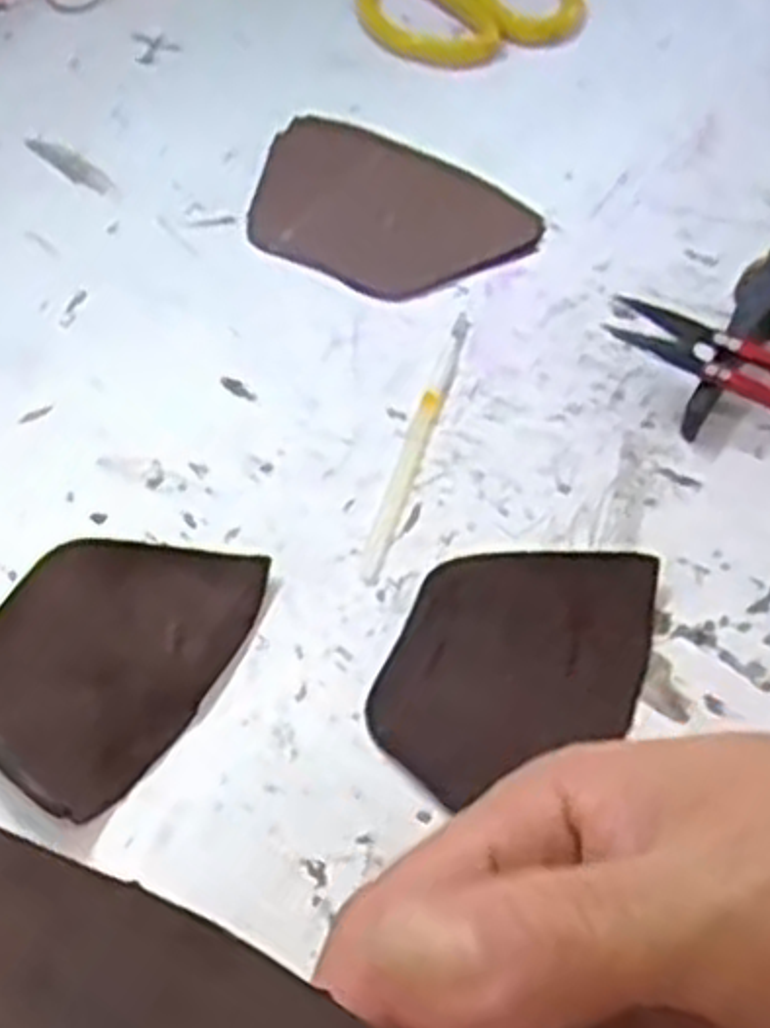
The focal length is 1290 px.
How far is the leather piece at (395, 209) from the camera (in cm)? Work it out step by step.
Edges: (270, 145), (532, 252)
Actual size across the view ≈ 11.4 cm
Apparent size = √((532 - 270)² + (252 - 145)²) = 283 px
Distance from the camera = focal length × actual size / apparent size = 1290 × 11.4 / 283 = 52.0 cm
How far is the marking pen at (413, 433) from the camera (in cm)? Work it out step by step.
Edges: (463, 312), (366, 583)
Actual size across the view ≈ 9.9 cm
Apparent size = √((463 - 366)² + (583 - 312)²) = 288 px
Distance from the camera = focal length × actual size / apparent size = 1290 × 9.9 / 288 = 44.3 cm
